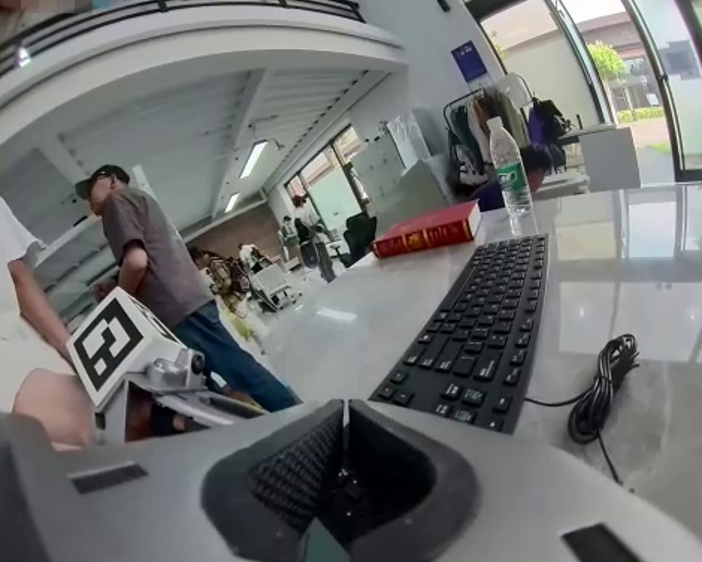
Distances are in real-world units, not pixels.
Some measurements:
<question>Now find how far point (386,198) is from point (209,100). Tell me briefly.</question>
<answer>They're about 2.60m apart.</answer>
<question>hey which is further back, point (217,174) or point (302,289)
Tell me briefly.</question>
<answer>The farther one is point (302,289).</answer>
<question>Estimate the camera's range to point (193,172). Tell me briefly.</question>
<answer>About 3.02m.</answer>
<question>Tell me which of point (386,198) and point (209,100) is more distant from the lens. Tell me briefly.</question>
<answer>Probably point (386,198).</answer>
<question>What's the camera depth reading for point (441,195)? Tell me briefly.</question>
<answer>Estimated at 2.60m.</answer>
<question>what depth is point (327,305) at
Tell me briefly.</question>
<answer>0.51m or so.</answer>
